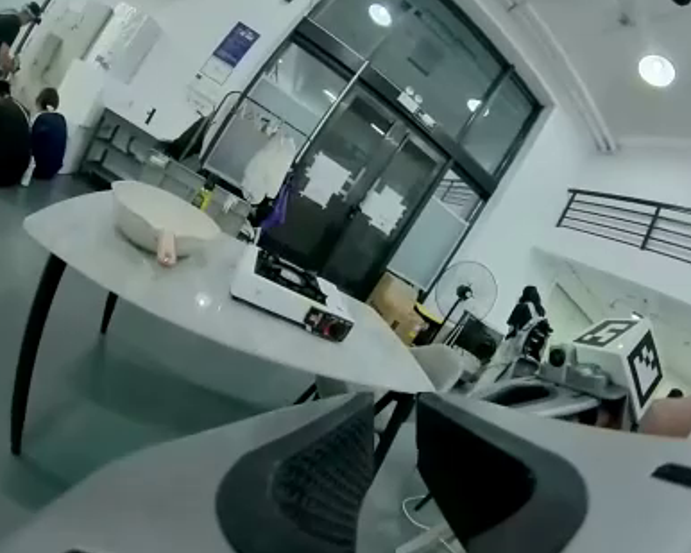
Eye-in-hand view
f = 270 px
Pixel (405, 85) is how far from the camera?
About 298 cm from the camera.
Is pixel (355, 190) further away from the camera than pixel (271, 348)? Write 1 for yes and 0 for no.
1
Depth estimate for pixel (416, 308), please.
I'd say 362 cm.
What distance separates pixel (478, 77) from the camera?
The camera is 308 cm from pixel (478, 77).
Pixel (235, 185) is less than 100 cm from camera, true? Write 1 for yes and 0 for no.
0
